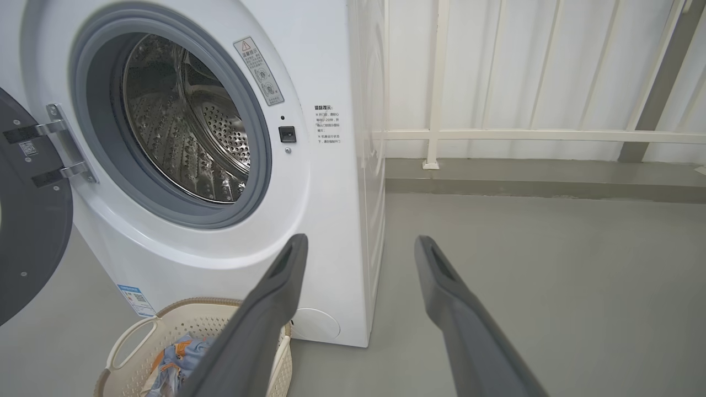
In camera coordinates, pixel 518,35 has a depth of 97 cm.
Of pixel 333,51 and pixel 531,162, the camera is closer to pixel 333,51.
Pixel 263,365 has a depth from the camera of 6 cm.
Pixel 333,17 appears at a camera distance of 27 cm.
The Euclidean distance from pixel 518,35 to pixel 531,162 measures 52 cm.
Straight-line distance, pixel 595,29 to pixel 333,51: 112 cm.
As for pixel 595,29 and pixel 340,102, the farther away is pixel 595,29.
